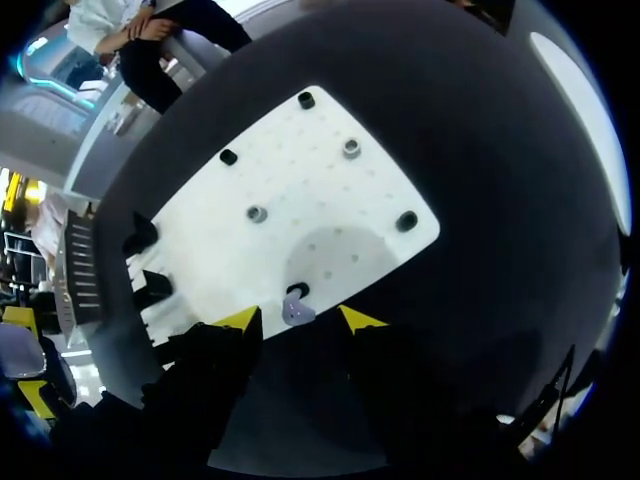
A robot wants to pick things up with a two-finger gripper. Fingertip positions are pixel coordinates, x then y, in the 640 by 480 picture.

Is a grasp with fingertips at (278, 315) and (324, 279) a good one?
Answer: Yes

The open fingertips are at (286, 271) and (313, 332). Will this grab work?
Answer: Yes

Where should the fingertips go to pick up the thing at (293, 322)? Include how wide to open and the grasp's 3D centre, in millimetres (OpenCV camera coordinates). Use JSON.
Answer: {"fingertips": [[275, 280], [331, 323]], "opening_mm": 44, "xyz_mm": [-3, 41, 124]}

